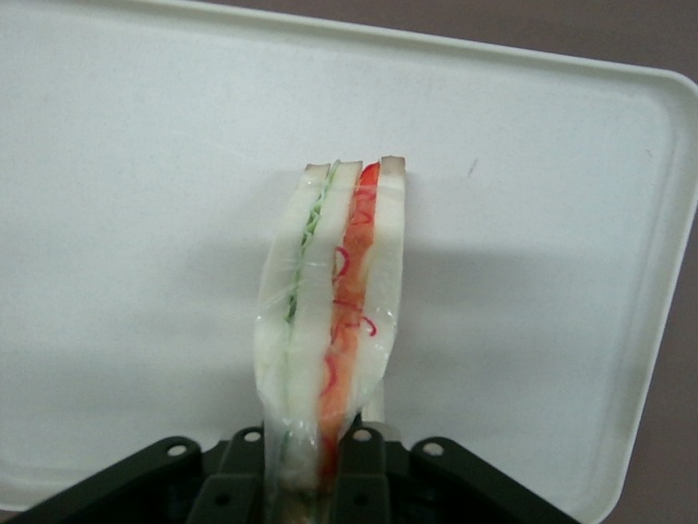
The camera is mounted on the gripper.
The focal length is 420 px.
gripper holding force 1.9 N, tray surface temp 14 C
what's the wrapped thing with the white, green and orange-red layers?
It's a sandwich in clear plastic wrap.

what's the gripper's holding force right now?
The gripper's holding force is 1.9 N.

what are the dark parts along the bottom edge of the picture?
They're the gripper's own fingers.

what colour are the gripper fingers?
black

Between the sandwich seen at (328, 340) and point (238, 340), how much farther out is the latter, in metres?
0.101

